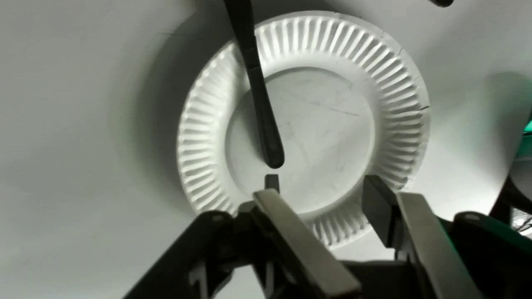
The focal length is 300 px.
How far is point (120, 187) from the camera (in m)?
0.264
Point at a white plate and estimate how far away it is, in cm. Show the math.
Pixel: (348, 90)
Opposite edges: (189, 92), (423, 153)
Span in pixels = √((423 − 189)² + (153 − 92)²) = 242 px
Physical span ≈ 21.3 cm
Depth = focal length × physical span ÷ span in pixels = 300 × 21.3 ÷ 242 = 26.4 cm
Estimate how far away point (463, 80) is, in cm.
28.9
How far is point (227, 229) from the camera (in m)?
0.109
